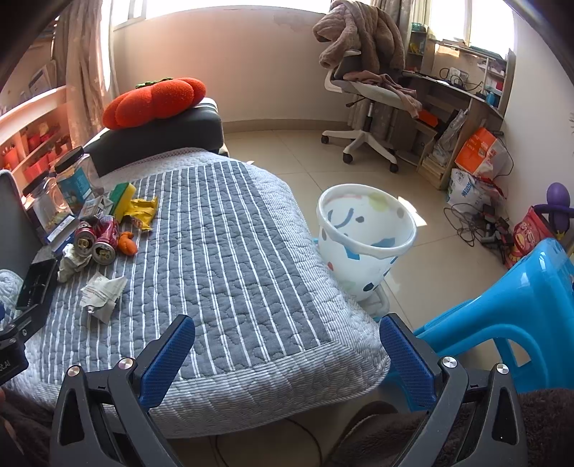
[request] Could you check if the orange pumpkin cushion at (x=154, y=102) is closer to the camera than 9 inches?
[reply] nope
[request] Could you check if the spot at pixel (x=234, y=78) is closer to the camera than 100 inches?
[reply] yep
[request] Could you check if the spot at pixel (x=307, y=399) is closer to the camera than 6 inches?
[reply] nope
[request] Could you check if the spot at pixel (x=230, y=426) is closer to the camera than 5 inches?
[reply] nope
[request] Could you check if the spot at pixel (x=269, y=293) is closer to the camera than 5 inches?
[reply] nope
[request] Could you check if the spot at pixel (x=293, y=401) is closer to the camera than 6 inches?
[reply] nope
